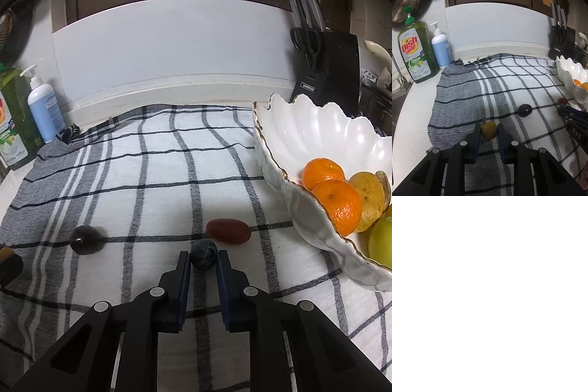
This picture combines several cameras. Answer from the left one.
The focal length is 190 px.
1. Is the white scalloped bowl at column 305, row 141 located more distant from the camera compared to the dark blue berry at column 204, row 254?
Yes
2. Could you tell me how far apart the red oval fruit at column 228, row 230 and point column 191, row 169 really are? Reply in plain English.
I'd say 94 mm.
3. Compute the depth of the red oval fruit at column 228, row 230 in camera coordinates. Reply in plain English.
Looks like 133 mm.
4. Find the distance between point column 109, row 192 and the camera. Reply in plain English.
The depth is 186 mm.
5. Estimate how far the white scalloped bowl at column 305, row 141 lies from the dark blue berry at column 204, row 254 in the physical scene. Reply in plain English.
About 209 mm, straight-line.
